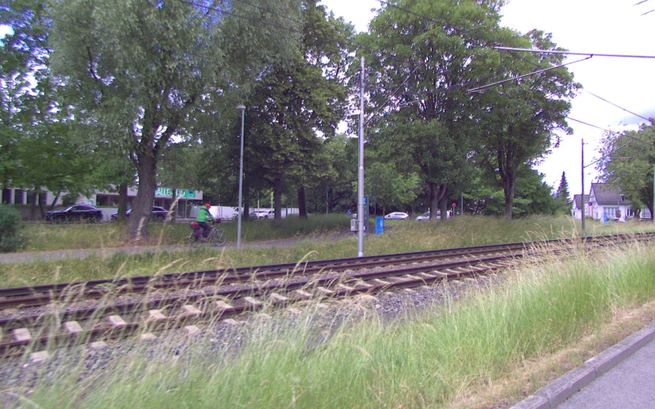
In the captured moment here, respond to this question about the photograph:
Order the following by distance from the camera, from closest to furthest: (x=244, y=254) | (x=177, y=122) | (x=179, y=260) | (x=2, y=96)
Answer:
(x=179, y=260) → (x=244, y=254) → (x=177, y=122) → (x=2, y=96)

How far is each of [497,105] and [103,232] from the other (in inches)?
1198

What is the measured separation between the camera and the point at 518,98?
31.5 m

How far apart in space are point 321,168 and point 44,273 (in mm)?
14620

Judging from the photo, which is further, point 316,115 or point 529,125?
point 529,125

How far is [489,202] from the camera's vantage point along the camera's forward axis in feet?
217

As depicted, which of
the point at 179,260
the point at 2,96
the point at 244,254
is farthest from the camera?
the point at 2,96

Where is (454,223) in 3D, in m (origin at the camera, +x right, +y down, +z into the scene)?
(8.47, 1.19, 29.79)

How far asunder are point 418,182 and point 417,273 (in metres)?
48.3

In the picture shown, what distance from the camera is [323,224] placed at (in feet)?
102

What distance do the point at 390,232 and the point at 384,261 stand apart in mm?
10520

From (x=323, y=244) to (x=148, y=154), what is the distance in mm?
8936

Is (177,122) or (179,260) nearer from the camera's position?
(179,260)

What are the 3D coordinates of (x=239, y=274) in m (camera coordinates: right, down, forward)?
(-2.51, 1.92, 12.62)

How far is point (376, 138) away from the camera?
90.2 ft

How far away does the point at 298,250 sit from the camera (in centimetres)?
1996

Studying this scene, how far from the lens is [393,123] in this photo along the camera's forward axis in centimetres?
2643

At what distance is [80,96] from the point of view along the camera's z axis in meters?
18.9

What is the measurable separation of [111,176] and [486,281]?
2040 centimetres

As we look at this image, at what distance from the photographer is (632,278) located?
741 cm

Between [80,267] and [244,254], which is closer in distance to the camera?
[80,267]

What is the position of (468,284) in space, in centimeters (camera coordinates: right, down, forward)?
(342, 187, 1090)

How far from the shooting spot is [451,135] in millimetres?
32424
